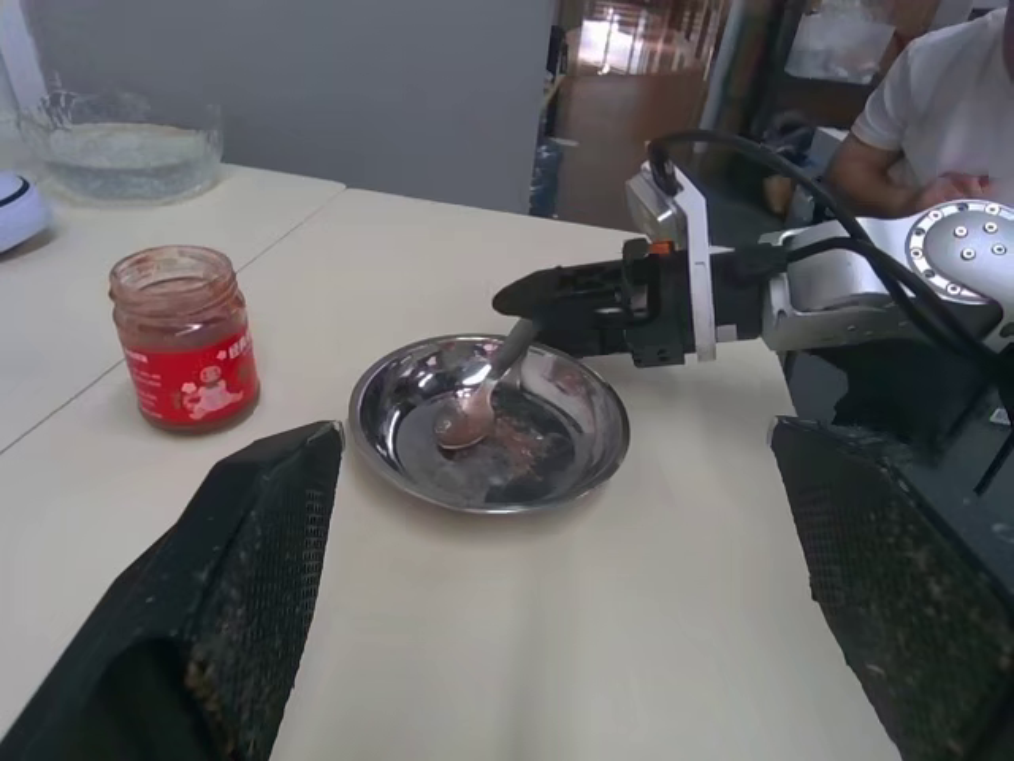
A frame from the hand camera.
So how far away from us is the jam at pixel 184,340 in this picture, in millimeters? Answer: From the lens, the jam at pixel 184,340 is about 275mm away.
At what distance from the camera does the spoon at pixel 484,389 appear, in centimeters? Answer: The spoon at pixel 484,389 is at a depth of 34.5cm.
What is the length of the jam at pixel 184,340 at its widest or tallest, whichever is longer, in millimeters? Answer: The span of the jam at pixel 184,340 along its longest direction is 89mm.
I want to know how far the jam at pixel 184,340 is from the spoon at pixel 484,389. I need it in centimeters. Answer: The actual distance between the jam at pixel 184,340 and the spoon at pixel 484,389 is close to 14.9cm.
